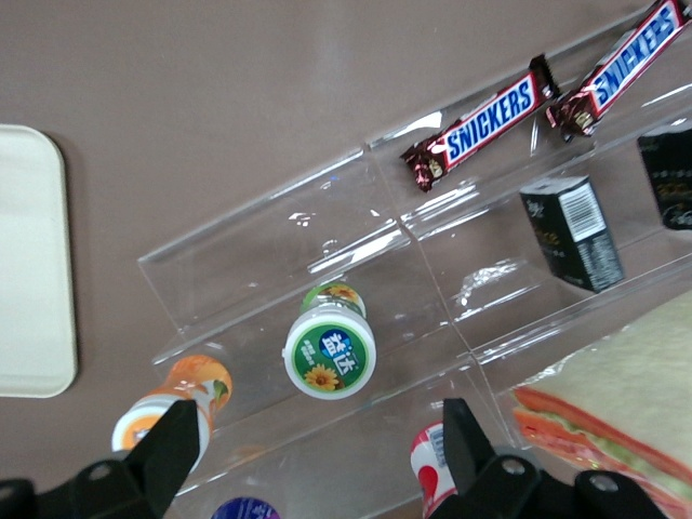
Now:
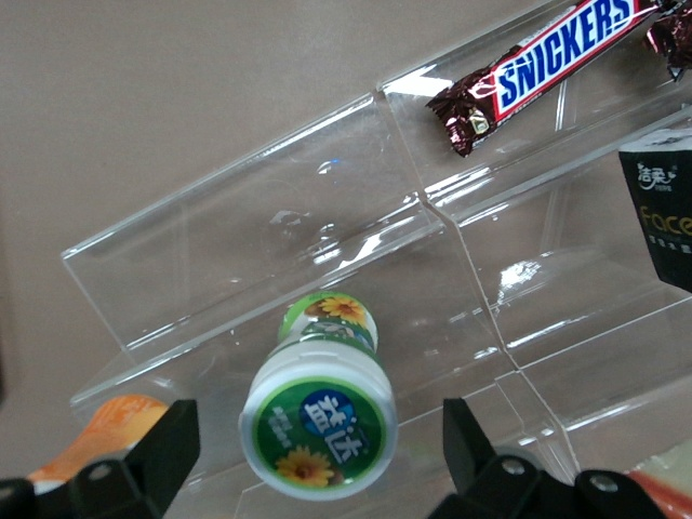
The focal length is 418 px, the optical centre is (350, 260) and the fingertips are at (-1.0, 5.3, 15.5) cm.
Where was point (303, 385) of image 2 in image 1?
[321, 327]
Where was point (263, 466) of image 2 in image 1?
[297, 377]
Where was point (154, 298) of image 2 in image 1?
[204, 293]
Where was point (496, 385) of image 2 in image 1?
[444, 343]
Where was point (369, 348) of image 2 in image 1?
[358, 313]
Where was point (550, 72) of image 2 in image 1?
[481, 137]
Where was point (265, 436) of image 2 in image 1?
[299, 358]
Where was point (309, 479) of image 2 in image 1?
[324, 385]
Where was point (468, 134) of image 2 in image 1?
[429, 177]
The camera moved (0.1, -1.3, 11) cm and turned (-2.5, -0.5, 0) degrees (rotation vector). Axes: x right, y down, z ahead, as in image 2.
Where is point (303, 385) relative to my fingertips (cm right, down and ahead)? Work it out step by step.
Match in image 1: (321, 327)
Lens distortion: small
Without the rotation = (321, 327) rotated by (2.5, 0.5, 0) degrees = (325, 308)
Parallax in y = 308 - 385 = -77 px
Pixels from centre = 308 - 260 = 48 px
Depth = (focal length * move down - pixels from centre * move ahead) / parallax = (418 * (-1.3) - 48 * 11) / (-77) = (-543.4 - 528) / (-77) = -1071.4 / (-77) = 13.9 cm
Right of the camera = (x - centre x) * depth / focal length = (303 - 350) * 13.9 / 418 = -1.6 cm
Down from the camera = (y - centre y) * depth / focal length = (385 - 260) * 13.9 / 418 = 4.2 cm
Offset = (right, down, depth) - fingertips = (-1.6, 4.2, 13.9) - (-1.0, 5.3, 15.5) = (-0.6, -1.1, -1.6) cm
If I closed now, would that point be between the fingertips? maybe
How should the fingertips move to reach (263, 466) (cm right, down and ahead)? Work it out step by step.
Match in image 1: (297, 377)
Lens distortion: small
Without the rotation = (297, 377) rotated by (2.5, 0.5, 0) degrees = (301, 357)
Parallax in y = 357 - 466 = -109 px
Pixels from centre = 357 - 260 = 97 px
Depth = (focal length * move down - pixels from centre * move ahead) / parallax = (418 * (-1.3) - 97 * 11) / (-109) = (-543.4 - 1067) / (-109) = -1610.4 / (-109) = 14.8 cm
Right of the camera = (x - centre x) * depth / focal length = (263 - 350) * 14.8 / 418 = -3.1 cm
Down from the camera = (y - centre y) * depth / focal length = (466 - 260) * 14.8 / 418 = 7.3 cm
Offset = (right, down, depth) - fingertips = (-3.1, 7.3, 14.8) - (-1.0, 5.3, 15.5) = (-2.1, 2.0, -0.7) cm
If I closed now, would that point be between the fingertips? no
